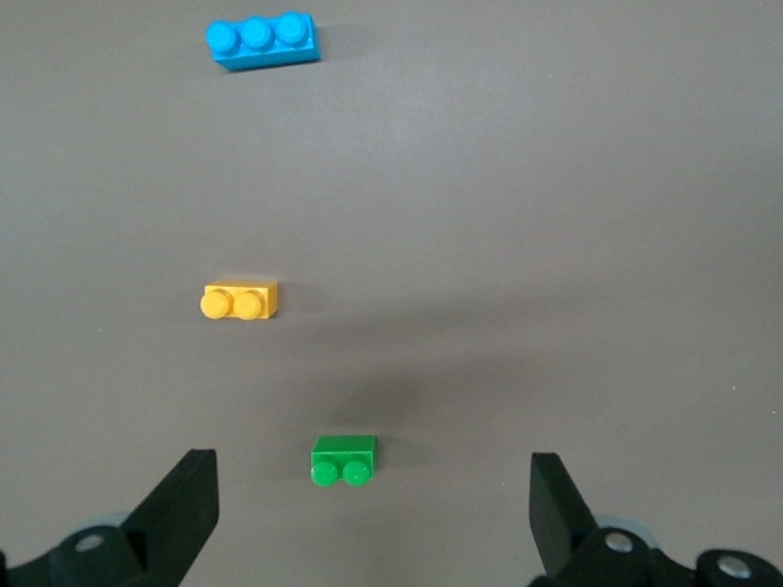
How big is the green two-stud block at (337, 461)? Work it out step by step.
Real size ~ 6.3 cm
Endpoints: (311, 461), (375, 461)
Size in the image = 375 - 311 = 64 px
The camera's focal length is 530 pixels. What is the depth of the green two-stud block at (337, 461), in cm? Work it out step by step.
Depth = focal length * real size / size in the image = 530 * 6.3 / 64 = 52.2 cm
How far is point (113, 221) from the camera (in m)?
0.541
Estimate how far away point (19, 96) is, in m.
0.523
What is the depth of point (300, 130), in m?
0.528
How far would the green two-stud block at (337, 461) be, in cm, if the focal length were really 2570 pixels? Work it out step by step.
Depth = focal length * real size / size in the image = 2570 * 6.3 / 64 = 253.0 cm
